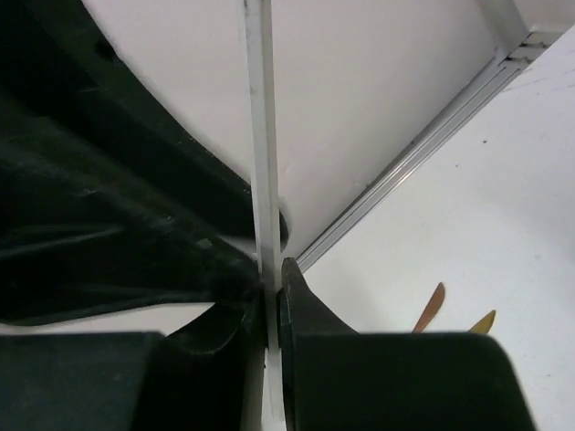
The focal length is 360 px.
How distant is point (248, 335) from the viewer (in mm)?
72

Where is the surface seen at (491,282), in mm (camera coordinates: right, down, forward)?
(216, 71, 378)

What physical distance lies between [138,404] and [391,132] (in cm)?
71.3

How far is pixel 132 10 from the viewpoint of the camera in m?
0.500

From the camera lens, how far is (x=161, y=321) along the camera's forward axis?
74.4cm

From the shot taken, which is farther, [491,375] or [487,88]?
[487,88]

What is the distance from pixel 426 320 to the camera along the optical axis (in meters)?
0.406

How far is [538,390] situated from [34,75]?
394 mm

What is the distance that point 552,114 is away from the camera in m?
0.448

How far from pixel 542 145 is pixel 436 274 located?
0.203 meters

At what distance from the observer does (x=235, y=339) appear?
7.0 cm

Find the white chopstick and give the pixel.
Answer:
(260, 134)

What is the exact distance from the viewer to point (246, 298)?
10.1 centimetres

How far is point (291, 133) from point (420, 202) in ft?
0.830

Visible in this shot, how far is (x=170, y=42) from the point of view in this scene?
0.530 m

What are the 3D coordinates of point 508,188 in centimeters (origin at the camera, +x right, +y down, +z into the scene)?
(26.7, -3.3, 43.1)

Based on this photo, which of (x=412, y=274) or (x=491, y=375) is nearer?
(x=491, y=375)

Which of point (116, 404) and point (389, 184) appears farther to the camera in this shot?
point (389, 184)
